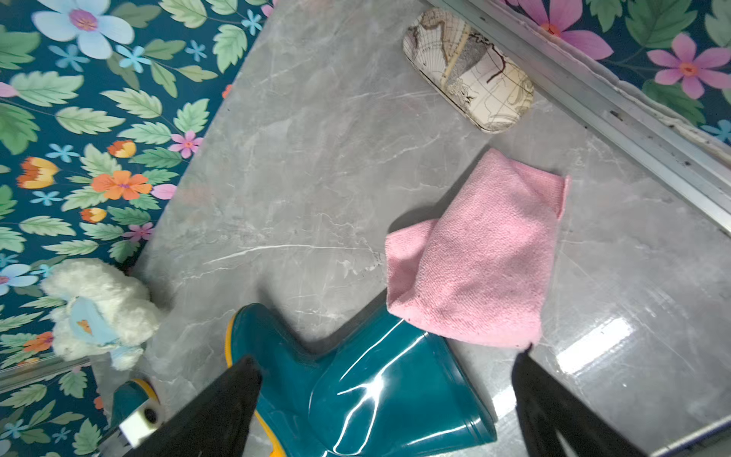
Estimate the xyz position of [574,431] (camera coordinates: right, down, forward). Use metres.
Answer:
(0.050, 0.049, 0.065)

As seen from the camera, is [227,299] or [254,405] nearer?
[254,405]

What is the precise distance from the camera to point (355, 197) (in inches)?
13.89

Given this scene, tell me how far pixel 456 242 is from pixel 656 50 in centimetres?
22.2

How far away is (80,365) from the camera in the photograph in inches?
28.16

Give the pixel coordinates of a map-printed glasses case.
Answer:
(468, 71)

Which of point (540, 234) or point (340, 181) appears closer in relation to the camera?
point (540, 234)

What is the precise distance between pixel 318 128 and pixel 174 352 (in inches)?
21.31

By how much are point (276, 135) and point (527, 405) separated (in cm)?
43.9

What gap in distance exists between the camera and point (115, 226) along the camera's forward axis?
0.540 meters

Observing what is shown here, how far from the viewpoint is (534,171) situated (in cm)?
26.0

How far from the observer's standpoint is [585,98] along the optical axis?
0.816ft

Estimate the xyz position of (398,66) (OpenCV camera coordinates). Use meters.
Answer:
(0.030, -0.188, 0.328)

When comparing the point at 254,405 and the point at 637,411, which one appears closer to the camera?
the point at 254,405

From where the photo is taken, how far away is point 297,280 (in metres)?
0.395

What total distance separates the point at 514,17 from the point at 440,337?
34.5 cm

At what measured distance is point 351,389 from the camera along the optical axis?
12.57 inches

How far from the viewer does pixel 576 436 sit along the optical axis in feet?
0.209
